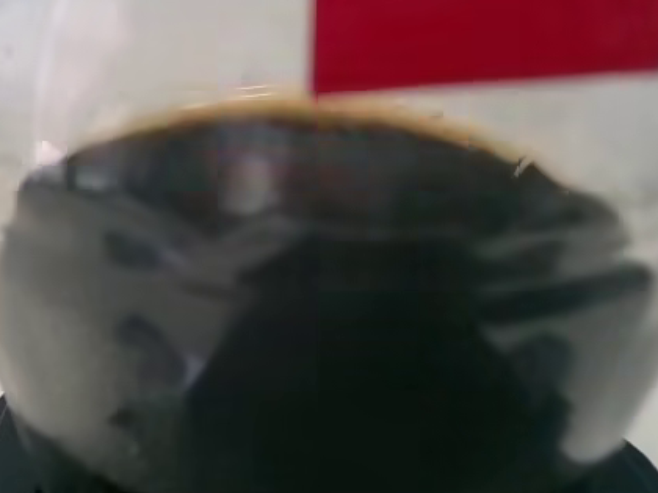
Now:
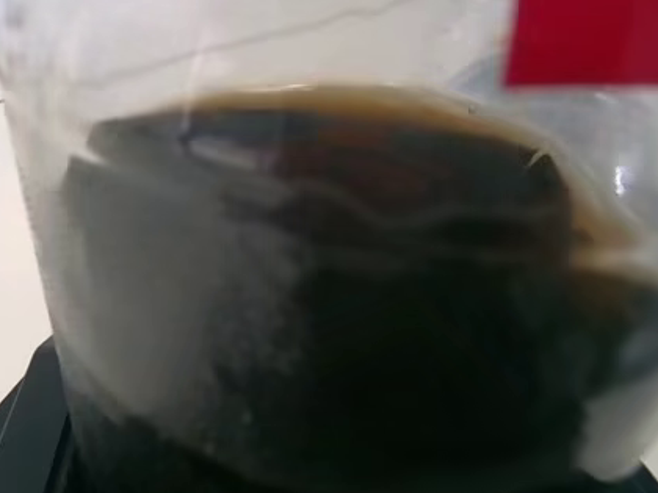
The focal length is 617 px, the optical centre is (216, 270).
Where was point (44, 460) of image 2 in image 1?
on the gripper
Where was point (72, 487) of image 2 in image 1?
on the gripper
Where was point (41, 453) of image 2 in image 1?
on the gripper
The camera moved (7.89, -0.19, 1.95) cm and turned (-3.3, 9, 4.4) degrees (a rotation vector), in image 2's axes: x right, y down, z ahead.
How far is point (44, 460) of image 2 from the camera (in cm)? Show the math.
In image 1: it moves with the camera, so can't triangulate
Estimated depth ≈ 6.6 cm
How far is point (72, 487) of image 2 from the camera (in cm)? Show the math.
In image 1: it moves with the camera, so can't triangulate
Estimated depth ≈ 6.8 cm
